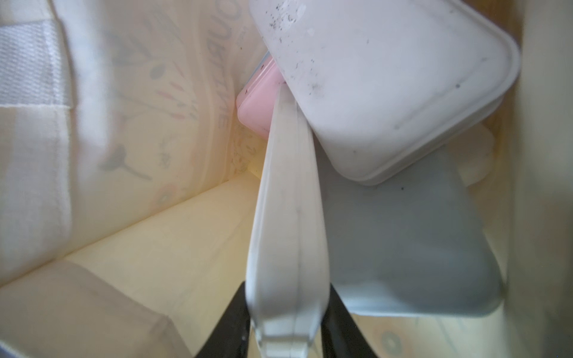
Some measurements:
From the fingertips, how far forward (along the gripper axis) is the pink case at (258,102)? 13.0 cm
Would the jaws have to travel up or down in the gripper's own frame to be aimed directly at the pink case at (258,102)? up
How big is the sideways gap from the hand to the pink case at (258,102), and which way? 2.6 cm left
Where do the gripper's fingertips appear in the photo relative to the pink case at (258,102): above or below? below
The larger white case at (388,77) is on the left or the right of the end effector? right
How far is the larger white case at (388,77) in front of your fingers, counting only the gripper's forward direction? 4.2 cm
